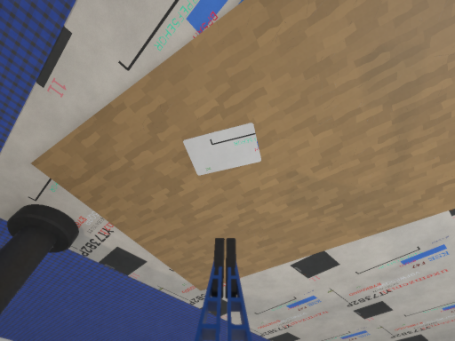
In which direction and by how much should the end effector translate sideways to align with the card seen at (223, 149) in centimetres? Positive means left. Answer: 0.5
Give the distance from the end effector fingertips to pixel (387, 178). Report lengths in centimetres. Answer: 26.3
Which way is pixel (149, 75) from the fingertips, left or right, and how far in centimetres? Positive means left. Answer: 7.8
How far should the hand move laterally to line up with pixel (36, 87) in centimetres? Positive means left. Answer: 20.1
